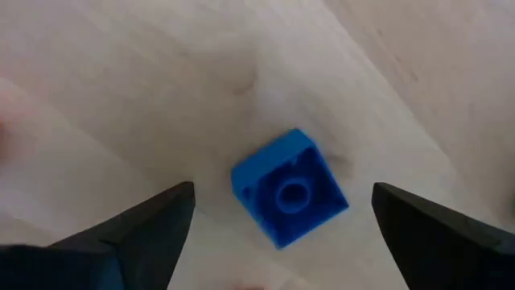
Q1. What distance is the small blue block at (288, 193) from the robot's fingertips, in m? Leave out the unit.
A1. 0.014

